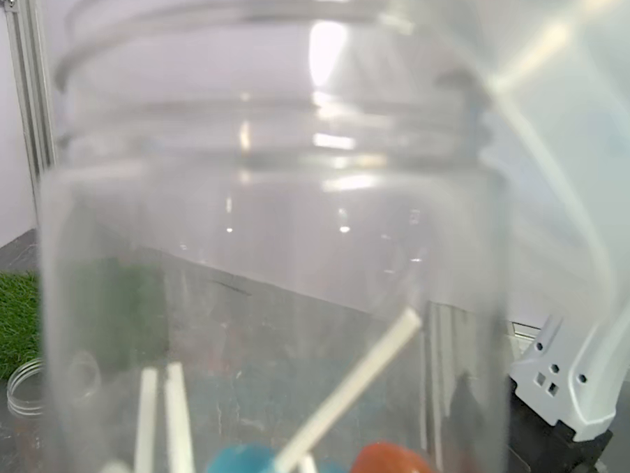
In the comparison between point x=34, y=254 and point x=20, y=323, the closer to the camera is point x=20, y=323.
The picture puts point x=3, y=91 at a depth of 70 cm.
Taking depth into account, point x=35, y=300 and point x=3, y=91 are 36 cm apart.
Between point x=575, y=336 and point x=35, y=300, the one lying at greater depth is point x=35, y=300.
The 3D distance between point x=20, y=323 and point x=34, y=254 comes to 25 cm.
